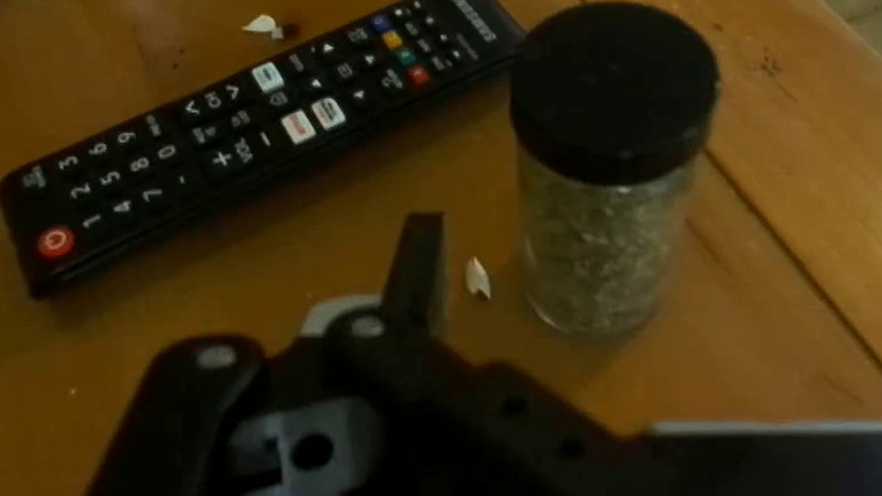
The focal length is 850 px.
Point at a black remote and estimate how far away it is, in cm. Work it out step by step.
Pixel: (262, 133)
Edges: (11, 243), (500, 3)
Span in the image = √((500 - 11)² + (243 - 3)²) = 545 px
Physical span ≈ 16.3 cm
Distance = focal length × physical span / span in the image = 850 × 16.3 / 545 = 25.4 cm
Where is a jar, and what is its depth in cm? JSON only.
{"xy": [601, 228], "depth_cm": 18.7}
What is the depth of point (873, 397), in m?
0.224
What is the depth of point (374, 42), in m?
0.277
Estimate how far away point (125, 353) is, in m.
0.235
